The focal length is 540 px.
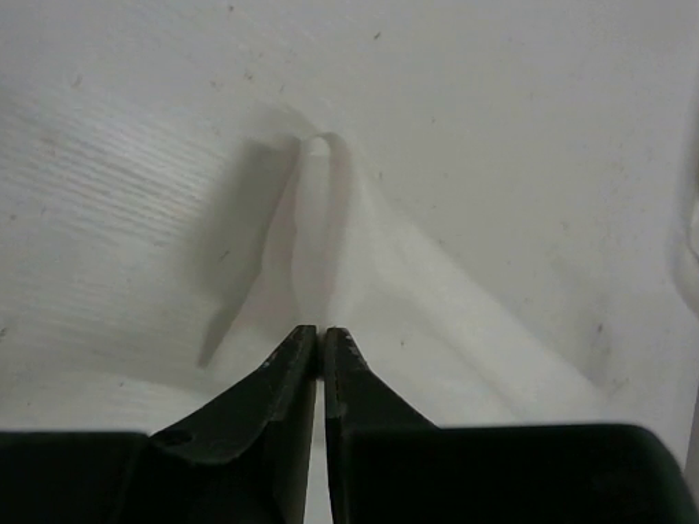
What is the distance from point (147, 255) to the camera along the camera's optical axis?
0.591 ft

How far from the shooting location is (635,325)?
52.3cm

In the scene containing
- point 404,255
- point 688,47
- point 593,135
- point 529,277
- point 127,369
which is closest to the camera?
point 127,369

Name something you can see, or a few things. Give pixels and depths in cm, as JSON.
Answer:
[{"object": "garment", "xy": [319, 217], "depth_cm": 22.9}]

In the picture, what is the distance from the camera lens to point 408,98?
269mm

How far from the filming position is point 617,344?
494mm

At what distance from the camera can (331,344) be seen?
12.6 cm

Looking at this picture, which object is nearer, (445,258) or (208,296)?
(208,296)

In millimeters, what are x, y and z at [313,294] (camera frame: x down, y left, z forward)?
(14, 15, 230)

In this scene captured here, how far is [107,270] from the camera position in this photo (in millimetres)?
171

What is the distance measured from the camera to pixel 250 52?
205mm

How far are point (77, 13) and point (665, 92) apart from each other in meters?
0.56

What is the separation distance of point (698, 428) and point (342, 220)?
747 mm

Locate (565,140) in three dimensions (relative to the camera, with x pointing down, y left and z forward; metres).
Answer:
(-0.088, -0.156, 0.393)

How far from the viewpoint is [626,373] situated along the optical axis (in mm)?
517

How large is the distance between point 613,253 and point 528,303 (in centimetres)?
15.5

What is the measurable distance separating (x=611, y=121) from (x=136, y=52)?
1.317 ft

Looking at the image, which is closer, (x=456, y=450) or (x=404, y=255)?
(x=456, y=450)
